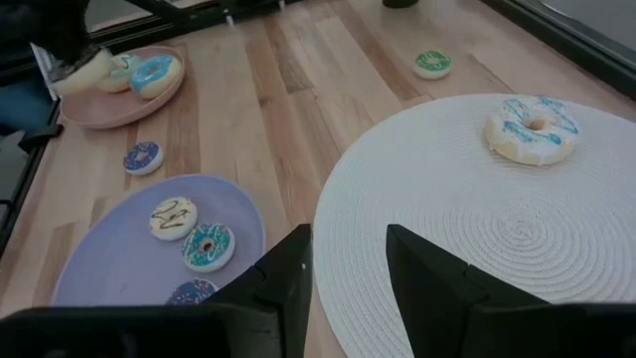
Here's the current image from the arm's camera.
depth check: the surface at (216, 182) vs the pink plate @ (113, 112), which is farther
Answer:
The pink plate @ (113, 112).
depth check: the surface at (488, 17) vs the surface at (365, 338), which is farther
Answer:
The surface at (488, 17).
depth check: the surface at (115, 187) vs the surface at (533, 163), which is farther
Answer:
The surface at (115, 187).
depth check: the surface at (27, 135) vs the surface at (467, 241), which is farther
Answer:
The surface at (27, 135).
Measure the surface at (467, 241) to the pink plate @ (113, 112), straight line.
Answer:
They're about 51.2 centimetres apart.
